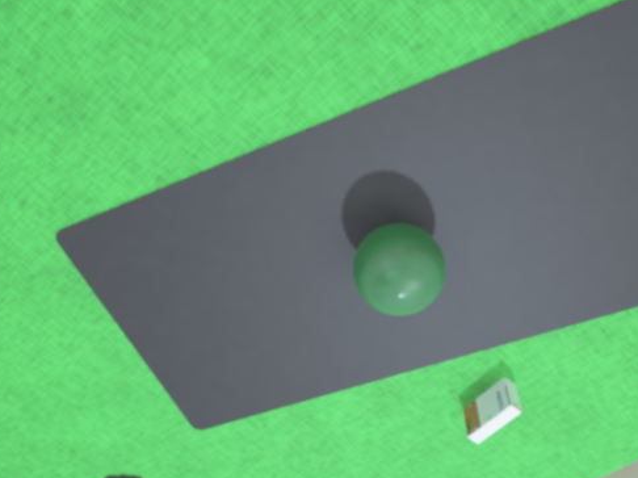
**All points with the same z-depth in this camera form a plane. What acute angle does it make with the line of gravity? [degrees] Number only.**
60

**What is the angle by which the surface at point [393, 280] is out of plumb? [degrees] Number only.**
69

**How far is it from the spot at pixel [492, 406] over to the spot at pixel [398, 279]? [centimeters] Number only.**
18.5

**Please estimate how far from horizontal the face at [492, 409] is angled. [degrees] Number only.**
89

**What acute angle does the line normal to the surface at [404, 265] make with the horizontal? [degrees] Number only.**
53

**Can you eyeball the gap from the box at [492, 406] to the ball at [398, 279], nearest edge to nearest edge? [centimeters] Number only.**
13.0

